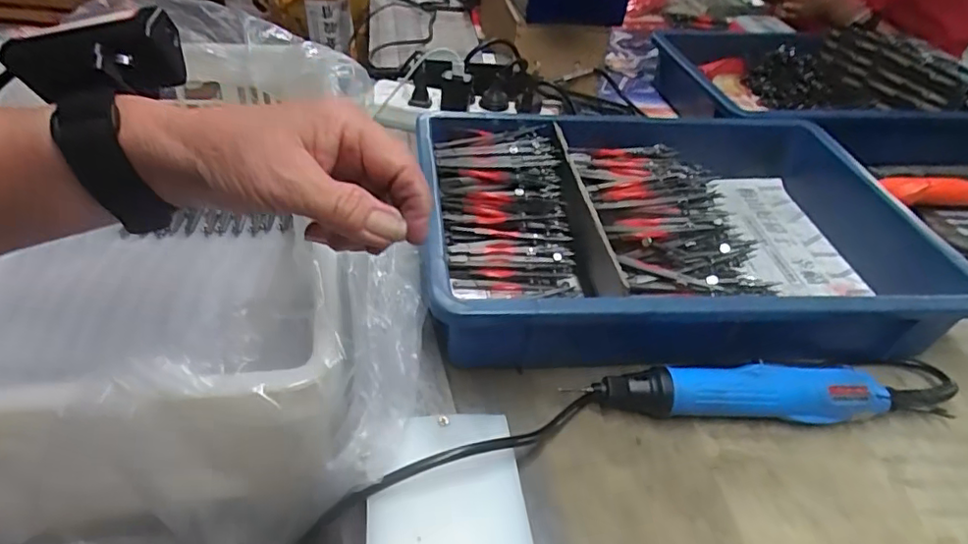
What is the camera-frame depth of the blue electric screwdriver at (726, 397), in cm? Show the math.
Edges: (596, 387), (893, 402)
Physical span parallel to the image plane ~ 21.0 cm
Span in pixels = sqrt((893 - 596)**2 + (402 - 387)**2) = 297 px
Focal length ~ 590 px
Distance = focal length * physical span / span in pixels = 590 * 21.0 / 297 = 41.7 cm
